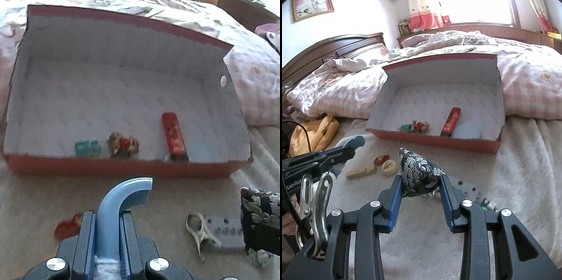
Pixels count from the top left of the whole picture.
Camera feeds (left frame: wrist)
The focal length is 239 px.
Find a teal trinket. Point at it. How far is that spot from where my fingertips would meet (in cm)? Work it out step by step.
Where the fingertips would meet: pixel (105, 218), depth ≈ 13.1 cm
Teal trinket: pixel (88, 148), depth ≈ 25.8 cm
Ahead = object depth - fingertip depth = 25.8 - 13.1 = 12.7 cm
Right of the fingertips ≈ -1.9 cm
Down from the fingertips ≈ -4.4 cm
Distance = √(ahead² + right² + down²) = √(12.7² + (-1.9)² + (-4.4)²) = 13.6 cm
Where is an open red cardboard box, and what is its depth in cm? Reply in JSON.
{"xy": [123, 165], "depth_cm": 22.4}
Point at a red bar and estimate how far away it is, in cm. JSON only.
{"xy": [174, 136], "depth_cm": 27.3}
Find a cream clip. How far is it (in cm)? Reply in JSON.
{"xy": [198, 229], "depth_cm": 21.8}
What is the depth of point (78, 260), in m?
0.083
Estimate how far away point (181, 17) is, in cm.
43.0
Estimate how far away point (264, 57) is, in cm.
45.0
